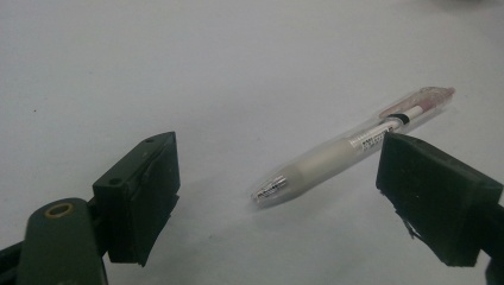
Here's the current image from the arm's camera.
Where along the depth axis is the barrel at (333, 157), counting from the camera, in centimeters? 13.2 centimeters
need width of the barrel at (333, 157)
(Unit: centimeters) 1.8 centimeters
